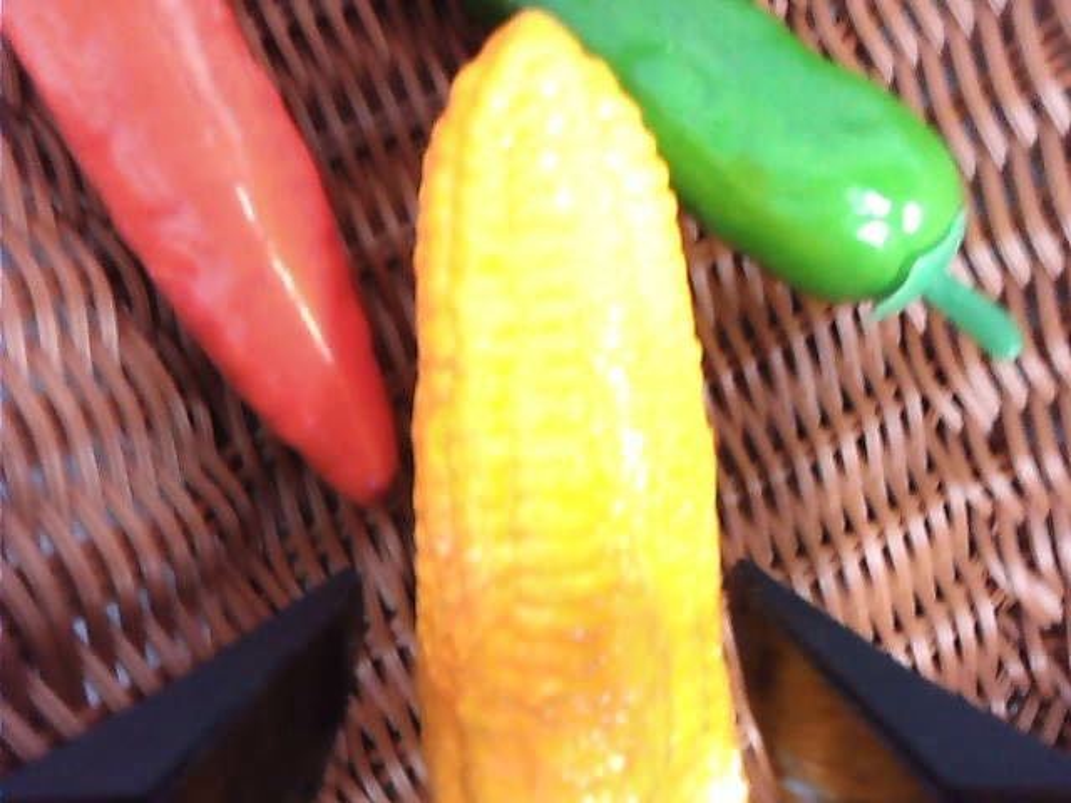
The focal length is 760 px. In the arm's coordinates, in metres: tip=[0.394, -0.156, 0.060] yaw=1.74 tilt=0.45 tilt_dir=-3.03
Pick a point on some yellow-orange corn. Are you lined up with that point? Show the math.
Yellow-orange corn: at (571, 504)
Where the gripper would land: (554, 585)
Error right in the picture: about 0.001 m
Error up in the picture: about 0.014 m
Picture right, in the arm's axes = (cos(yaw), sin(yaw)) = (cos(1.74), sin(1.74)) = (-0.168, 0.986)
Picture up, in the arm's axes = (-sin(yaw), cos(yaw)) = (-0.986, -0.168)
Move = error right * picture right + error up * picture up = 0.001 * (-0.168, 0.986) + 0.014 * (-0.986, -0.168) = (-0.014, -0.001) m
Goal = tip + move = (0.394, -0.156) + (-0.014, -0.001) = (0.380, -0.157) m
Length of the move = sqrt((-0.014)^2 + (-0.001)^2) = 0.014 m
Lined up (within 0.02 m)? 0.014 < 0.02, so yes
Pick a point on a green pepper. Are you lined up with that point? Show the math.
Green pepper: at (785, 153)
Where the gripper would land: (554, 585)
Error right in the picture: about 0.036 m
Error up in the picture: about 0.068 m
Picture right, in the arm's axes = (cos(yaw), sin(yaw)) = (cos(1.74), sin(1.74)) = (-0.168, 0.986)
Picture up, in the arm's axes = (-sin(yaw), cos(yaw)) = (-0.986, -0.168)
Move = error right * picture right + error up * picture up = 0.036 * (-0.168, 0.986) + 0.068 * (-0.986, -0.168) = (-0.073, 0.024) m
Goal = tip + move = (0.394, -0.156) + (-0.073, 0.024) = (0.321, -0.132) m
Length of the move = sqrt((-0.073)^2 + 0.024^2) = 0.077 m
Lined up (within 0.02 m)? 0.077 >= 0.02, so no
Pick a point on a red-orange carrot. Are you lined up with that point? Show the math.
Red-orange carrot: at (216, 235)
Where the gripper would land: (554, 585)
Error right in the picture: about -0.053 m
Error up in the picture: about 0.056 m
Picture right, in the arm's axes = (cos(yaw), sin(yaw)) = (cos(1.74), sin(1.74)) = (-0.168, 0.986)
Picture up, in the arm's axes = (-sin(yaw), cos(yaw)) = (-0.986, -0.168)
Move = error right * picture right + error up * picture up = -0.053 * (-0.168, 0.986) + 0.056 * (-0.986, -0.168) = (-0.046, -0.062) m
Goal = tip + move = (0.394, -0.156) + (-0.046, -0.062) = (0.348, -0.218) m
Length of the move = sqrt((-0.046)^2 + (-0.062)^2) = 0.077 m
Lined up (within 0.02 m)? 0.077 >= 0.02, so no
